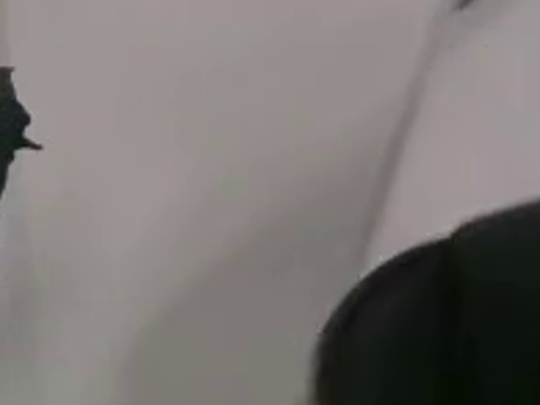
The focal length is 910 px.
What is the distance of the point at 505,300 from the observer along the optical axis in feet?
0.990

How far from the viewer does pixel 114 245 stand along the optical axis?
390mm

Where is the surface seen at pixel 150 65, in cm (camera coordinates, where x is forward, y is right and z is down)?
(35.1, -4.6, -5.4)

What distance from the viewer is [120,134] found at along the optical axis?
14.02 inches

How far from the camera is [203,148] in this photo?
15.96 inches

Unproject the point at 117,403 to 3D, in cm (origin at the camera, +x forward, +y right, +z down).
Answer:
(45.4, -7.4, 9.8)

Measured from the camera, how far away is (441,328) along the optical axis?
33.5 centimetres

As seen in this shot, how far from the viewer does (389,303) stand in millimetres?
352

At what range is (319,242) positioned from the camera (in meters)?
0.556

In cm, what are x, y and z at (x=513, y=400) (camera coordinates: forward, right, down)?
(29.2, 7.8, 6.3)

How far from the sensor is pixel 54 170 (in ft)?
1.105

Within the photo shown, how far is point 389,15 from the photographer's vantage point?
478mm
